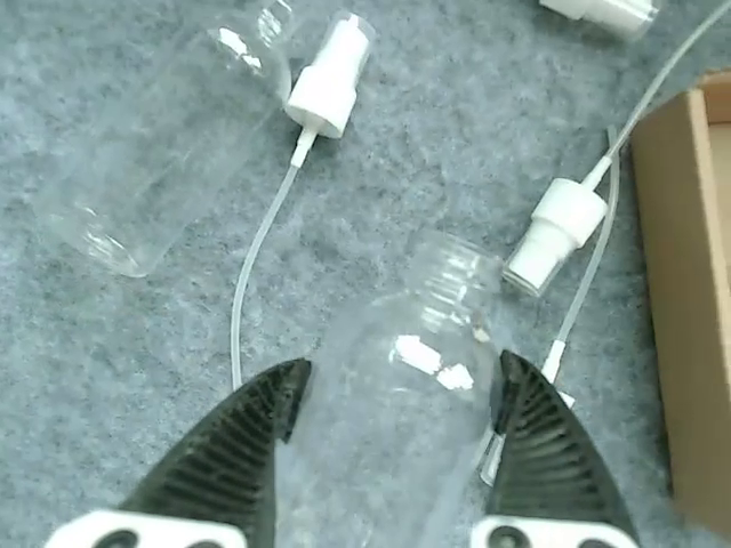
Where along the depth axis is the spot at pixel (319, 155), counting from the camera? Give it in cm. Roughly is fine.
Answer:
It's roughly 21 cm from the lens.
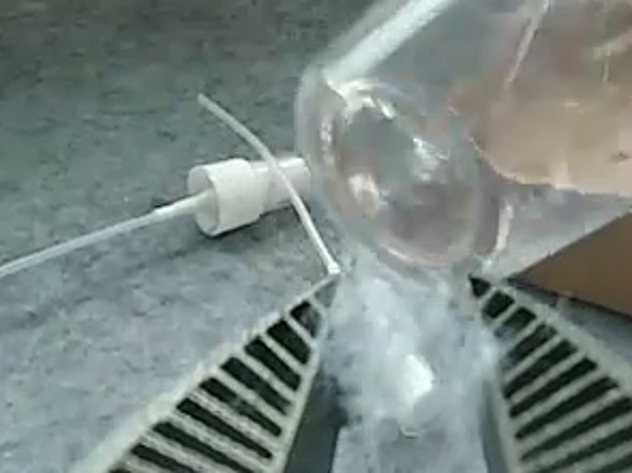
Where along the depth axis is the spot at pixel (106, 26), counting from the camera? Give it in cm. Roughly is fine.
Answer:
It's roughly 43 cm from the lens.
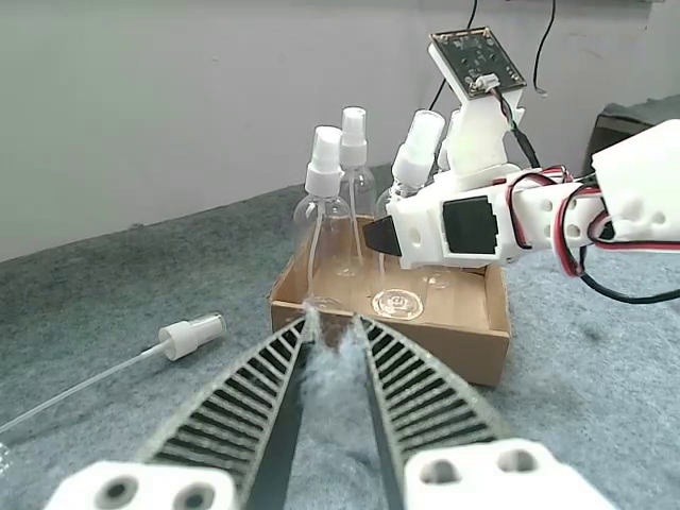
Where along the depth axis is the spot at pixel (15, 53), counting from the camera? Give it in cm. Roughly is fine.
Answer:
It's roughly 37 cm from the lens.
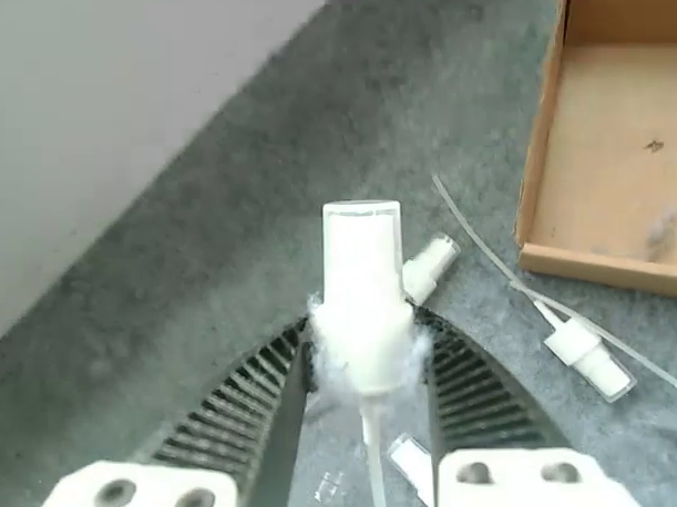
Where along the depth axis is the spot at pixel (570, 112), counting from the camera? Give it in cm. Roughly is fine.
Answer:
It's roughly 31 cm from the lens.
